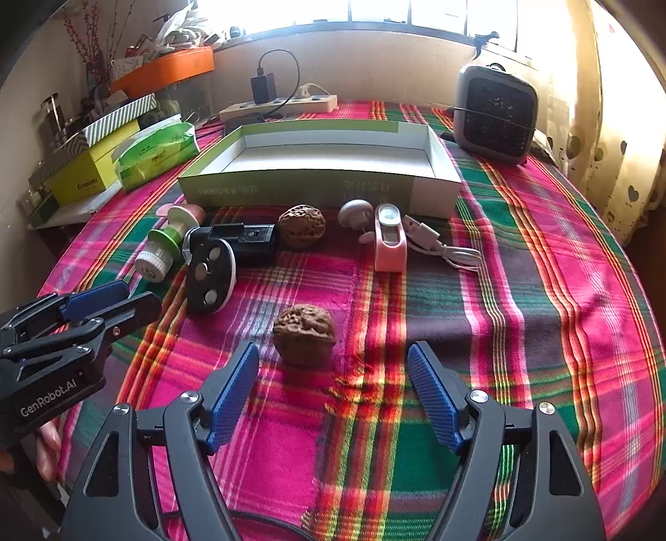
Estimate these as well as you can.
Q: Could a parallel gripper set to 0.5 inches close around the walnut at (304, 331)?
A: no
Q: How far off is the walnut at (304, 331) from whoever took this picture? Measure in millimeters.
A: 109 millimeters
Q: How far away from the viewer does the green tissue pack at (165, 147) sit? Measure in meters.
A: 0.273 meters
